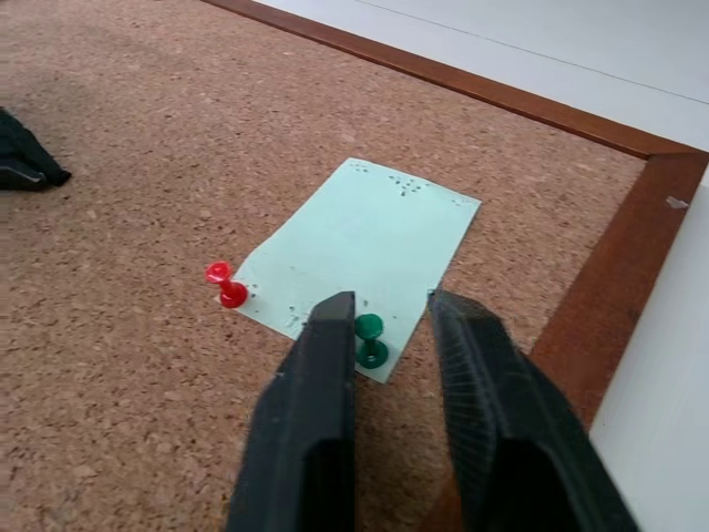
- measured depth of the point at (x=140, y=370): 4 inches
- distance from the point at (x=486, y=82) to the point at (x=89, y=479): 8 inches
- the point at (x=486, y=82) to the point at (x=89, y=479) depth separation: 4 inches
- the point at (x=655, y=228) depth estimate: 5 inches
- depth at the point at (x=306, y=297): 5 inches
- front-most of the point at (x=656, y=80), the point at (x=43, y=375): the point at (x=43, y=375)
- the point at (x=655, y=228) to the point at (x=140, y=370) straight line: 6 inches
